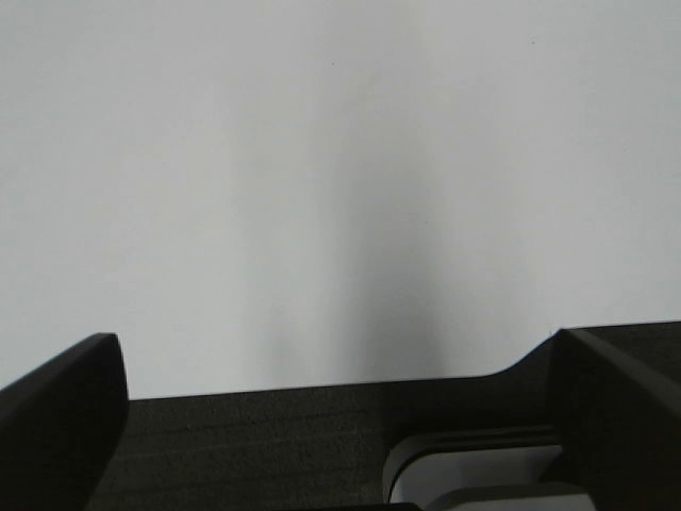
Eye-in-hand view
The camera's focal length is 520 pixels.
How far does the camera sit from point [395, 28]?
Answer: About 34.4 cm from the camera.
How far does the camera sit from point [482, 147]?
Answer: About 33.2 cm from the camera.
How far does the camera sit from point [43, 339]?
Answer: About 31.8 cm from the camera.
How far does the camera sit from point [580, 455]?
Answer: About 10.9 cm from the camera.
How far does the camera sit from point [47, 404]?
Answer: About 9.0 cm from the camera.
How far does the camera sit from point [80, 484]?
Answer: About 10.1 cm from the camera.
